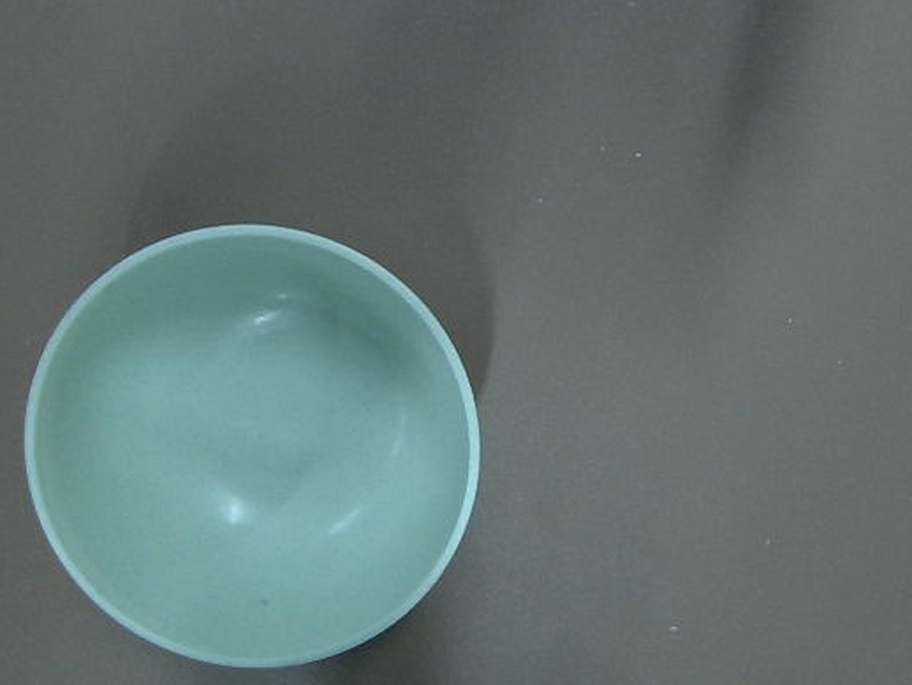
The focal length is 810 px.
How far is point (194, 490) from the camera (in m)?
0.28
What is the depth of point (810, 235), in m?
0.29
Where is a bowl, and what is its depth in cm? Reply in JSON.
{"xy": [256, 446], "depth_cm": 28.9}
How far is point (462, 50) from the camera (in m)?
0.29
